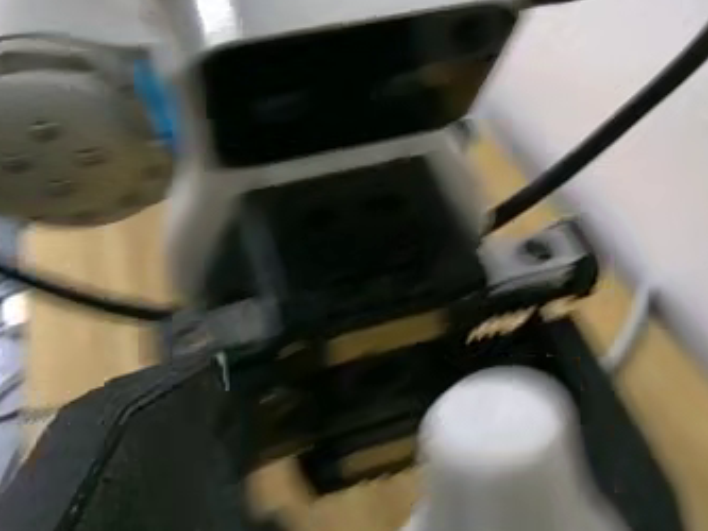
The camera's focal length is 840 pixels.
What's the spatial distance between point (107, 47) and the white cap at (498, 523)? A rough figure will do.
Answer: Roughly 14 cm
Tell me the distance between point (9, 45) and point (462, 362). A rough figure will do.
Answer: Roughly 12 cm
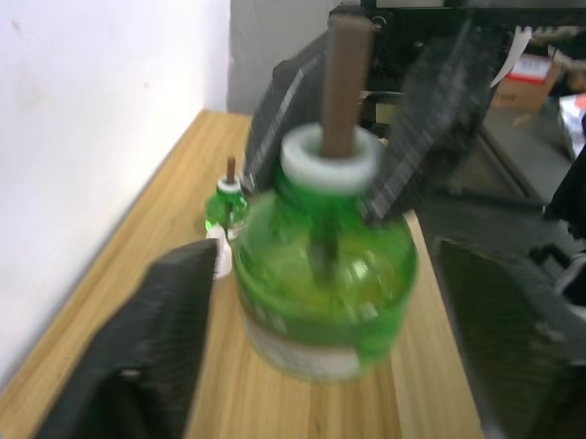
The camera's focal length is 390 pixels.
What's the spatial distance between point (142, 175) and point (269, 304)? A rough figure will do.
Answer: Roughly 35 cm
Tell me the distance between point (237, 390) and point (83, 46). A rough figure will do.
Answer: Roughly 26 cm
